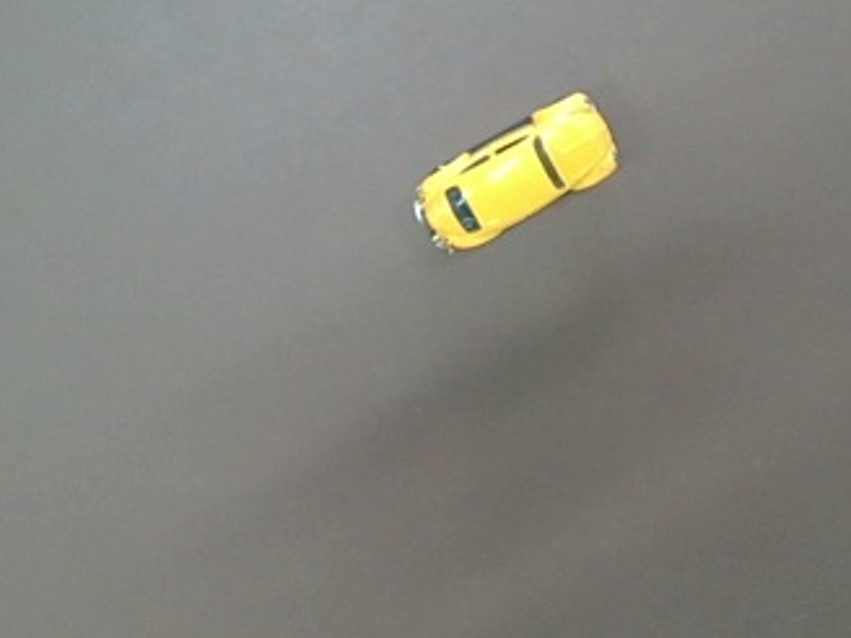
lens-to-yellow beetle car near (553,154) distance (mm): 522
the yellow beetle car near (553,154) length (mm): 111
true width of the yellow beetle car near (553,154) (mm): 46
